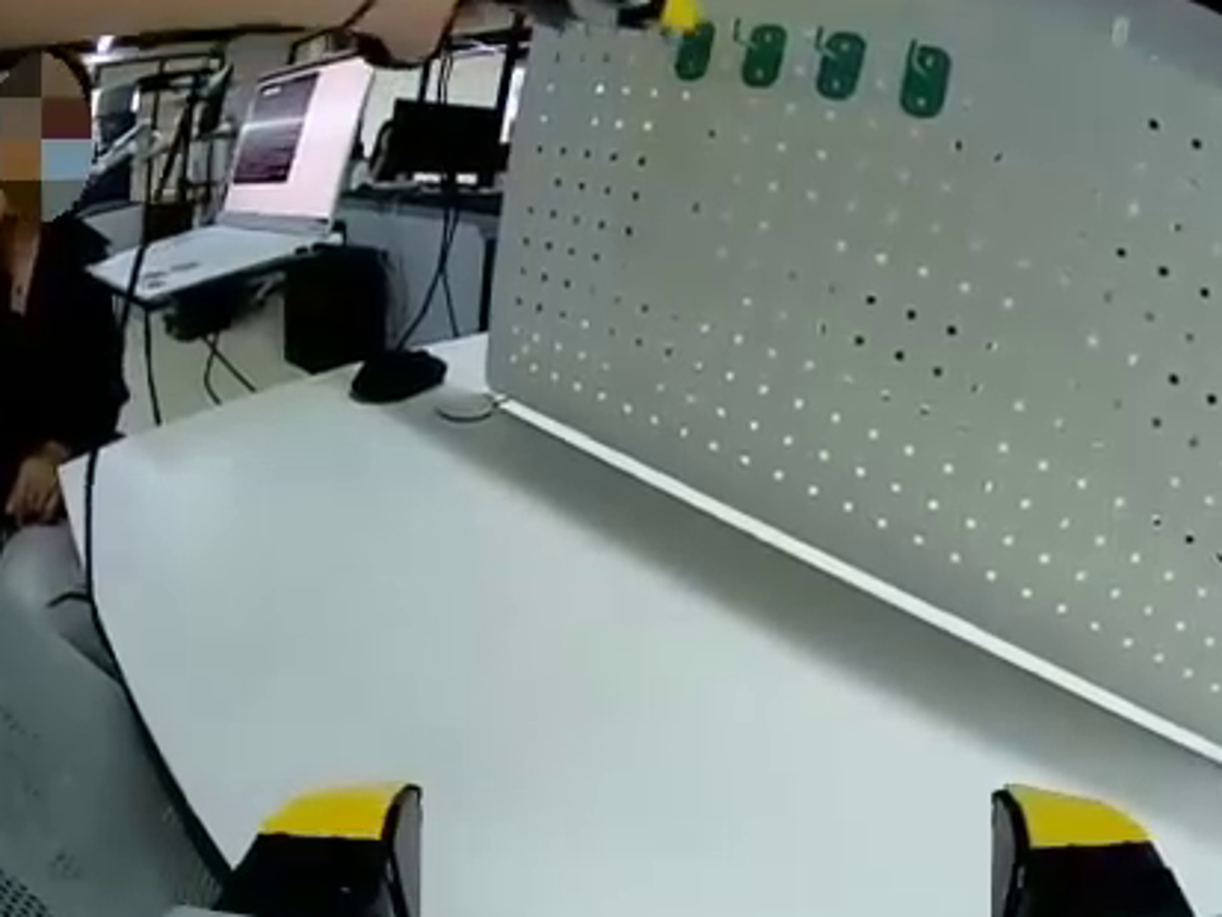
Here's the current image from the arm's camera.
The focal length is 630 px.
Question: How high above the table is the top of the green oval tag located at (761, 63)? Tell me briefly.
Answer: Its top is 33.1cm up.

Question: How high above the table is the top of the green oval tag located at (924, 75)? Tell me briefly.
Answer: Its top is 33.5cm up.

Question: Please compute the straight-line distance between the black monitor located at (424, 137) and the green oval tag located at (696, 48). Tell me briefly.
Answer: Looks like 280.8cm.

